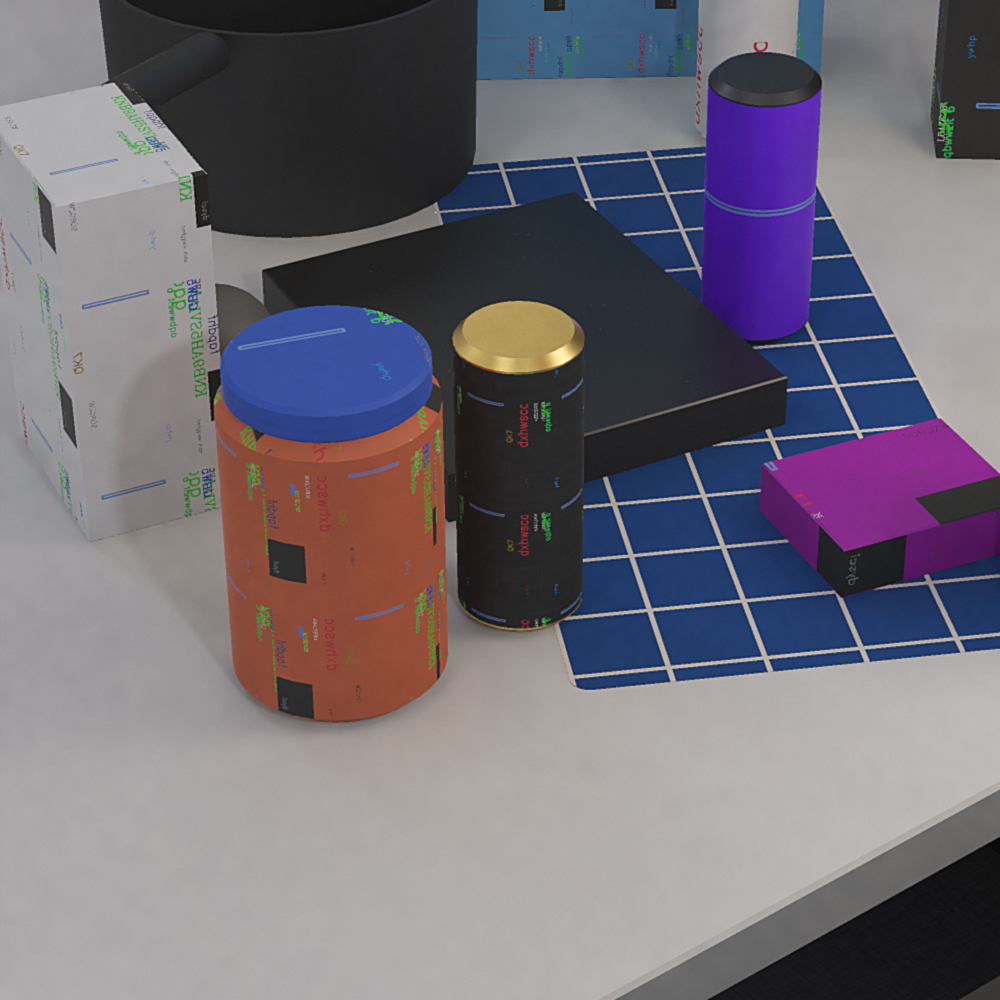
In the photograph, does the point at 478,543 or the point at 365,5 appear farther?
the point at 365,5

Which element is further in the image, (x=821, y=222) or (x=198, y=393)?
(x=821, y=222)

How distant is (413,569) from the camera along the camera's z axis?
1147mm

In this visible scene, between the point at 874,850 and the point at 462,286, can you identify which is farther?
the point at 462,286

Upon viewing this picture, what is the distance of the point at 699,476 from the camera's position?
4.351ft

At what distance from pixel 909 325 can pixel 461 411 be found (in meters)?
0.34

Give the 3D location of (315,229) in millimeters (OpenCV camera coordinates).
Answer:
(-95, -140, 1514)

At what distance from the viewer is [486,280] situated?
4.669 ft

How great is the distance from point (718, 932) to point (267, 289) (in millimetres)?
486

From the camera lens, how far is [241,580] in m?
1.16

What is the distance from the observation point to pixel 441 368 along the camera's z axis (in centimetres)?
135.5

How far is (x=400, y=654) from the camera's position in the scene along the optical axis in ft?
3.82

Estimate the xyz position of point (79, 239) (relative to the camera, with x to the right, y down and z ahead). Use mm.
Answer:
(-173, -107, 1207)

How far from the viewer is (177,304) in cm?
124.4

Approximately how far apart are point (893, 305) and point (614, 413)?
203 millimetres

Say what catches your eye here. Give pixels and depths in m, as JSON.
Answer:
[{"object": "box", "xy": [886, 506], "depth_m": 1.258}]

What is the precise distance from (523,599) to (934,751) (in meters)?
0.18

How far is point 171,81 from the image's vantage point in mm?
1399
